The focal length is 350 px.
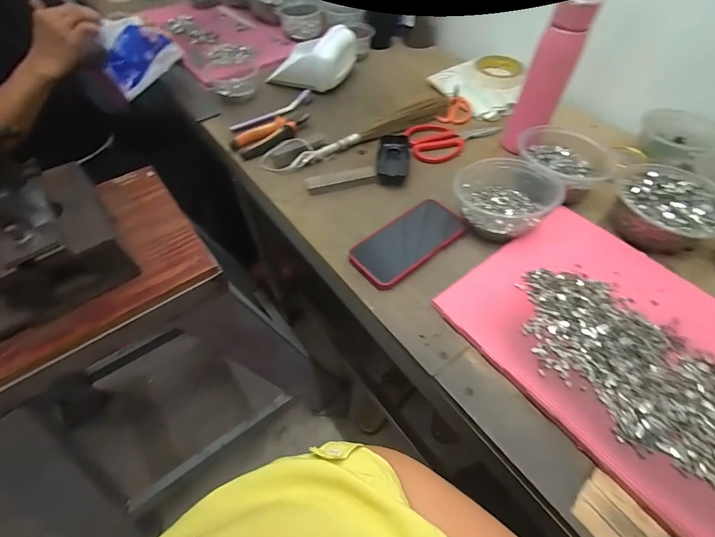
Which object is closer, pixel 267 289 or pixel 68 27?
pixel 68 27

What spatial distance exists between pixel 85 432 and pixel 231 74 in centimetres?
103.4

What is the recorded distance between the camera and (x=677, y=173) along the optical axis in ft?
1.683

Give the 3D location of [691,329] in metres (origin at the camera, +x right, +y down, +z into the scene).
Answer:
(0.376, 0.069, 0.392)

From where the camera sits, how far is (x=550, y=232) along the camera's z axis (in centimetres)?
47.8

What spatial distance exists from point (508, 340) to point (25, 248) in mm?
555

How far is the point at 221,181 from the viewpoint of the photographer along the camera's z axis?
3.023ft

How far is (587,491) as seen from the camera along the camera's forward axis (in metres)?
0.316

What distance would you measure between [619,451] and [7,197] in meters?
0.697

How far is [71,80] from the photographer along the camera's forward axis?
78.7 cm

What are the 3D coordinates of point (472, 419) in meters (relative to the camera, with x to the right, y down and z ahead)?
(0.117, 0.153, 0.354)

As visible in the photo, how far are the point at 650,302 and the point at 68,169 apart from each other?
31.05 inches

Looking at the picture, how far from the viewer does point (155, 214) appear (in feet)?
1.915

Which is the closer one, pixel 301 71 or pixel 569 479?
pixel 569 479

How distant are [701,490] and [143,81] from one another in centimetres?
99.5

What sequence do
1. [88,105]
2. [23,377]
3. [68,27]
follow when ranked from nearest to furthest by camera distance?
1. [23,377]
2. [68,27]
3. [88,105]

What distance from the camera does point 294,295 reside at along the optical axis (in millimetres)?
1048

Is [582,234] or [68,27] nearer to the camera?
[582,234]

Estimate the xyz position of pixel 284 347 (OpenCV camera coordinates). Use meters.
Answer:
(-0.175, 0.190, 0.833)

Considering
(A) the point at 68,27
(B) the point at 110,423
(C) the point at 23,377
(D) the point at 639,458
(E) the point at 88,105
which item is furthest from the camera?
(B) the point at 110,423

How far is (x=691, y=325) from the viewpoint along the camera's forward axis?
39.4 centimetres

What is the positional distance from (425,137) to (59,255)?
56.8 centimetres

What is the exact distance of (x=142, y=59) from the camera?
2.215 feet
